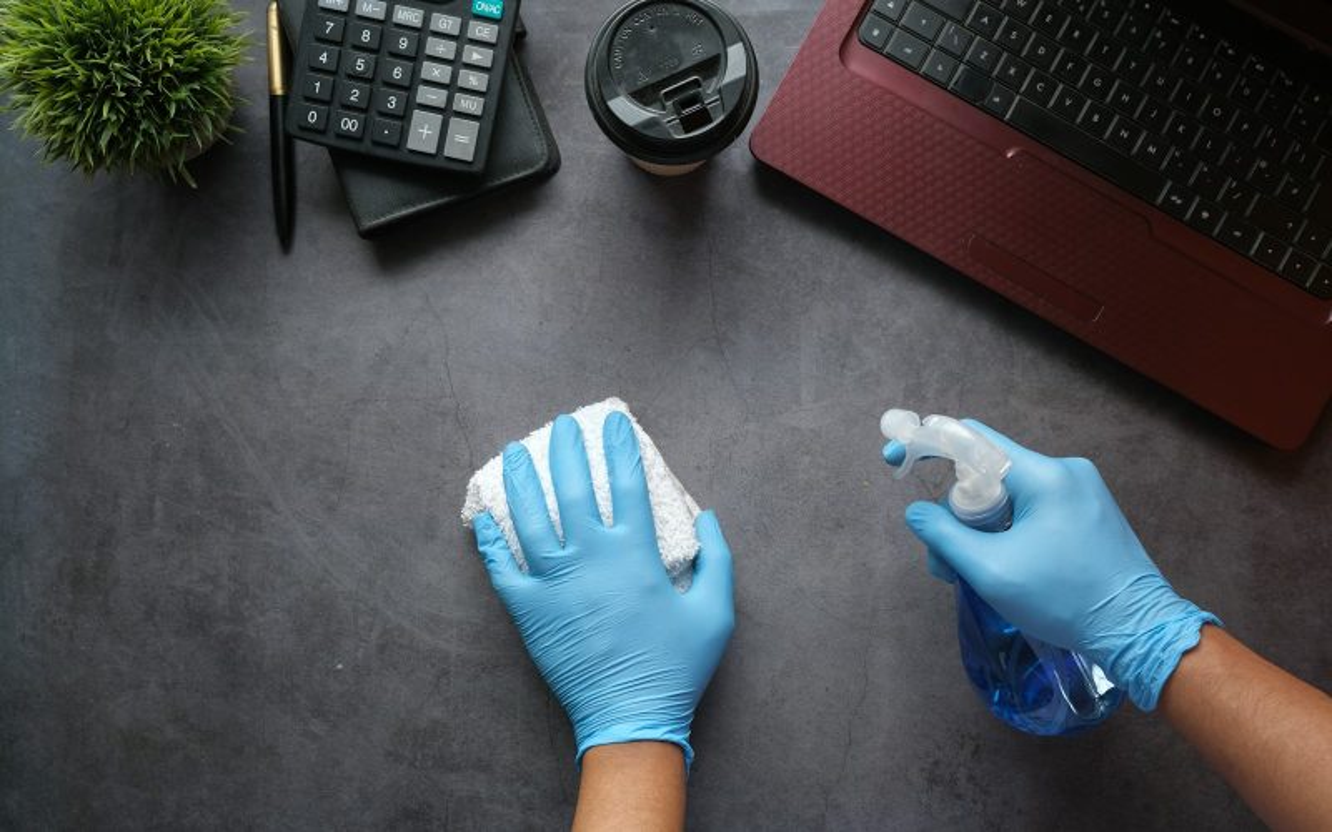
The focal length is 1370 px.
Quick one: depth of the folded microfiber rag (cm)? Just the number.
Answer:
74.0
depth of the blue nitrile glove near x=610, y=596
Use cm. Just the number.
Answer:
72.9
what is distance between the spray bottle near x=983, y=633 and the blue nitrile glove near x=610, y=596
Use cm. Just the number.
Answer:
20.4
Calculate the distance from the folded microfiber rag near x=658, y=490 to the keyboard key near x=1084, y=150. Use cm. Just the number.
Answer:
29.0
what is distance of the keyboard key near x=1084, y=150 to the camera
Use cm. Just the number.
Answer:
72.9
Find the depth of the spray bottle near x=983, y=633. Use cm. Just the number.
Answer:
74.7
